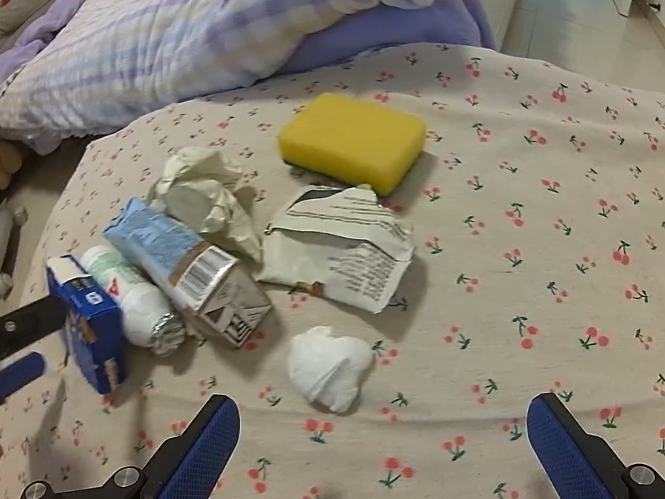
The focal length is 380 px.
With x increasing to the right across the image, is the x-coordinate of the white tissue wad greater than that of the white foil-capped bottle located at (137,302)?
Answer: Yes
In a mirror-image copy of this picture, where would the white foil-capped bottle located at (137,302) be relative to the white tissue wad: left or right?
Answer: Right
